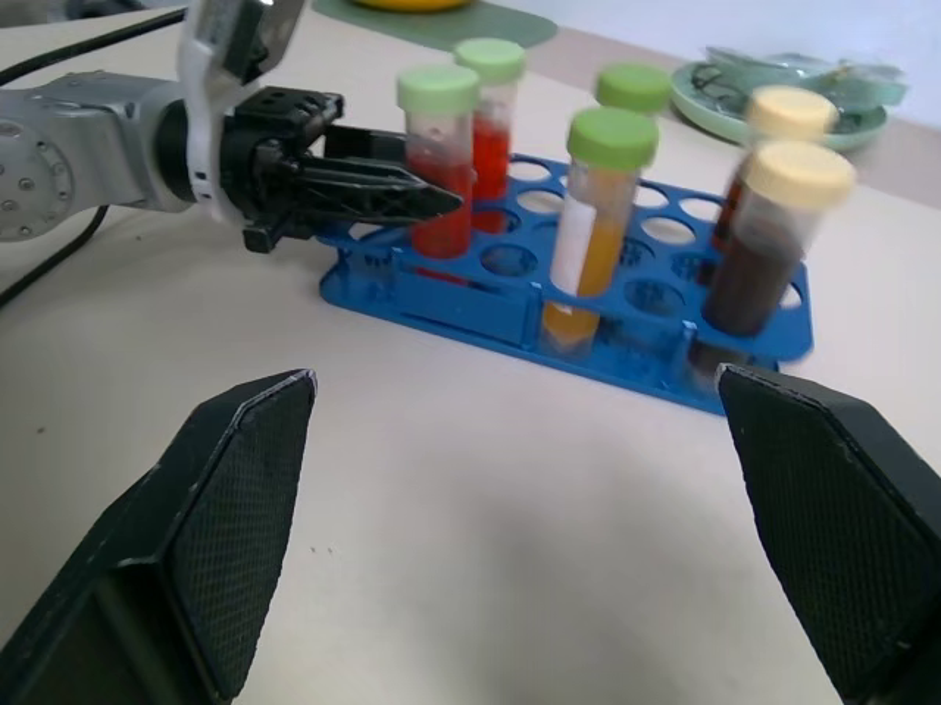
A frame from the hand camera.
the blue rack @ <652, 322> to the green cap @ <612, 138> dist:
8.0 cm
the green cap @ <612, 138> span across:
3.3 cm
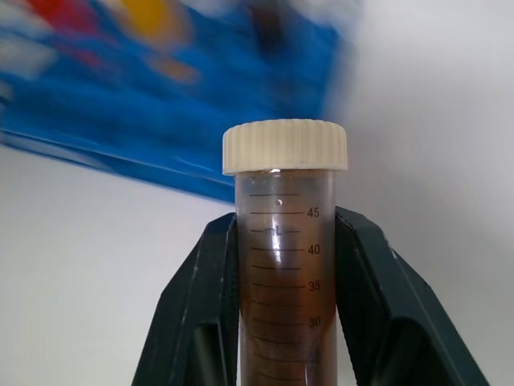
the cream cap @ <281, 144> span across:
1.2 cm
